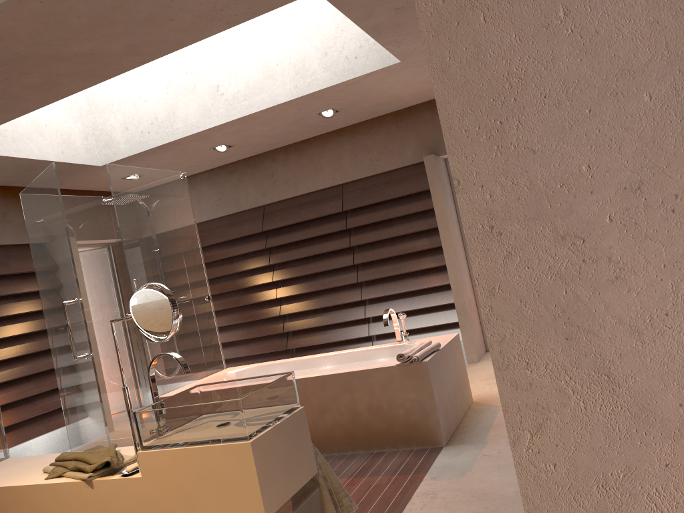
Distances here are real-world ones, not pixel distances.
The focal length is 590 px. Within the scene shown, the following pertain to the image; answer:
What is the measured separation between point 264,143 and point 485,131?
5.08 meters

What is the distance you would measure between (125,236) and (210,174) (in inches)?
107

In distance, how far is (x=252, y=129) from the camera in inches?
207

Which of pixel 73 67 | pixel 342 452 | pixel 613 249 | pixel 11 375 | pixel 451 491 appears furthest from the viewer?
pixel 11 375

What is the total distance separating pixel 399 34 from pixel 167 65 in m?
2.29

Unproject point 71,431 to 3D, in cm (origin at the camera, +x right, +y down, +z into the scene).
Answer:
(-203, 131, 444)

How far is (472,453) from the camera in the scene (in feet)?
10.5

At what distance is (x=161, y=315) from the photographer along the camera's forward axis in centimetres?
179

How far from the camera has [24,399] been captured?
214 inches

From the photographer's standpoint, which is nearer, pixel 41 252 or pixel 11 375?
pixel 41 252

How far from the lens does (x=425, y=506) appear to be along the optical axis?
8.70 feet

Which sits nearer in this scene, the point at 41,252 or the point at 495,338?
the point at 495,338

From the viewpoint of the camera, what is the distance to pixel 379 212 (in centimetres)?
604

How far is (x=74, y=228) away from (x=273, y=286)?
2.28 metres

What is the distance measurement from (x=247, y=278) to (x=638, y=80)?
19.8 ft

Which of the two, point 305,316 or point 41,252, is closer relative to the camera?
point 41,252

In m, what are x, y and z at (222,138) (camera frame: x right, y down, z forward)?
(-1.09, -1.07, 5.36)

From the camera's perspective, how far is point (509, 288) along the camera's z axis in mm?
981

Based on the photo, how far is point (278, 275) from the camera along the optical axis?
21.4 feet

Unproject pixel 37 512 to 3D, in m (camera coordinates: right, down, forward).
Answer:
(-1.06, 0.89, 2.05)

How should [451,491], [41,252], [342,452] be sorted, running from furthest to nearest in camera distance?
[41,252]
[342,452]
[451,491]

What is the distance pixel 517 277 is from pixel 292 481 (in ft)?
3.92

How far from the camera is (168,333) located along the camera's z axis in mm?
1808
